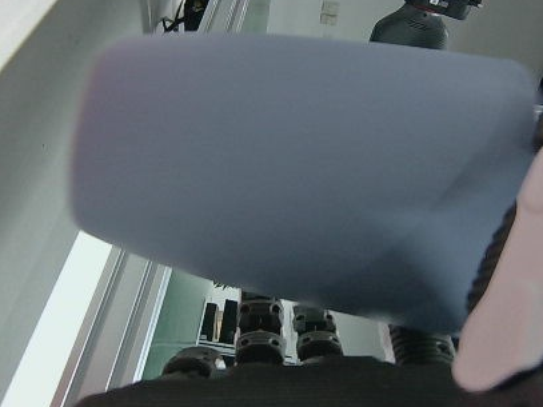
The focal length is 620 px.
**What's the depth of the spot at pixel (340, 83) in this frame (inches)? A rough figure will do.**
That's 5 in.

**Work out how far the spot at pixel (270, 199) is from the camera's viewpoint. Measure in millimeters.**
The depth is 122 mm.

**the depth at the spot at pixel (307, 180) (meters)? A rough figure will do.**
0.12 m from the camera.

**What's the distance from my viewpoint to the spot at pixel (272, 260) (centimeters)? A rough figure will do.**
13 cm, roughly.

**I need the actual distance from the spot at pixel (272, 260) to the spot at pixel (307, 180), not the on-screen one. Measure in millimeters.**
20 mm or so.

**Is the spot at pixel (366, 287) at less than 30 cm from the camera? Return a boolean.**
true

